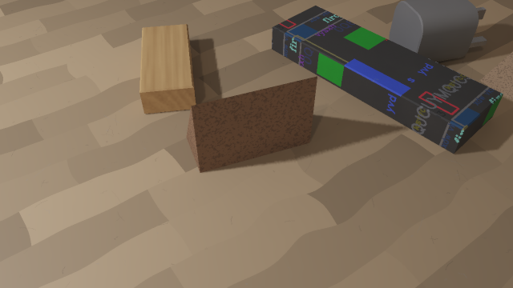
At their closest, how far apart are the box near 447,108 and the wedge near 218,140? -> Roughly 1.7 inches
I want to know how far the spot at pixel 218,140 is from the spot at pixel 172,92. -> Roughly 2.4 inches
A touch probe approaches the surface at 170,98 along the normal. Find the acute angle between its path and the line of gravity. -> Roughly 90 deg
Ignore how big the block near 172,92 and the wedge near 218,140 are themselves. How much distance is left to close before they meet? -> Roughly 0.9 inches
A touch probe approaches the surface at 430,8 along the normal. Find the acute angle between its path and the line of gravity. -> Roughly 2 deg
